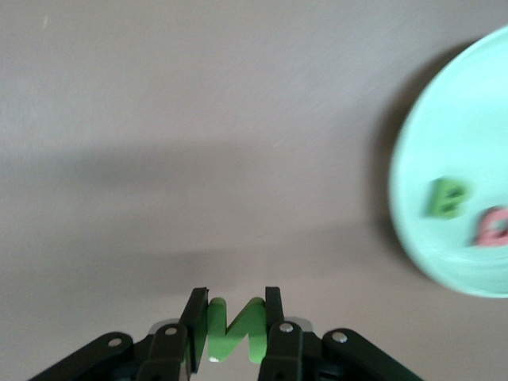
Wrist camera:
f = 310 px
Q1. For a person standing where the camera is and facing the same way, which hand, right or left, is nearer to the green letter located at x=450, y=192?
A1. right

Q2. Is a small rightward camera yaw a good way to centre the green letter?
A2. yes

